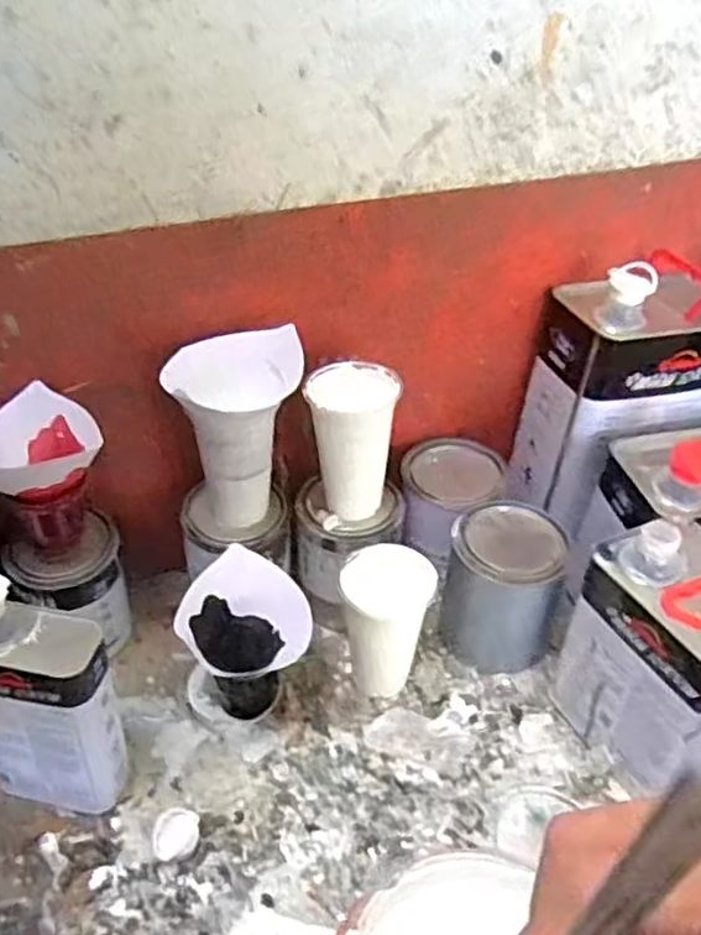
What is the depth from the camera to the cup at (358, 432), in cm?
75.0
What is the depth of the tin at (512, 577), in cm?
77.2
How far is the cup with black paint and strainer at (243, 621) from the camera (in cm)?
73.5
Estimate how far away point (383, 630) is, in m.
0.707
